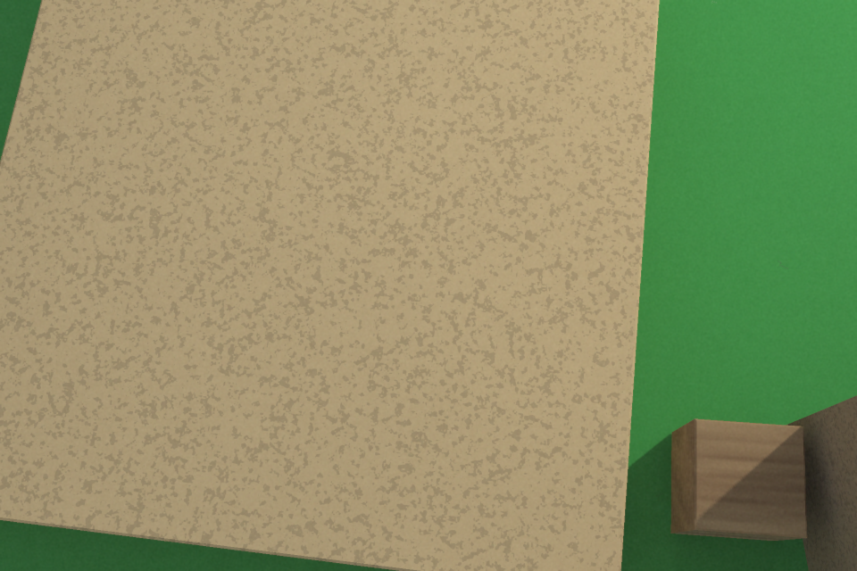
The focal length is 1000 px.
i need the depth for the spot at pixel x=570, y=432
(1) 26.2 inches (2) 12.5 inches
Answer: 2
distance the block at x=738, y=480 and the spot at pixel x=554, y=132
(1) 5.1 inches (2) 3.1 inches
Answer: 1
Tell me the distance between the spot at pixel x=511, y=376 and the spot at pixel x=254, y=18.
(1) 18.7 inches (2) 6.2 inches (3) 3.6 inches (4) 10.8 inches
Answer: 2
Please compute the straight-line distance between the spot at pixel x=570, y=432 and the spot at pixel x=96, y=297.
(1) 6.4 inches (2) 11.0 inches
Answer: 1
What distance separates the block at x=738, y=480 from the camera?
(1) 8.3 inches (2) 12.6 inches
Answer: 2
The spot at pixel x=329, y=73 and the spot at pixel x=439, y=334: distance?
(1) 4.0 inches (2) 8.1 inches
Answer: 1
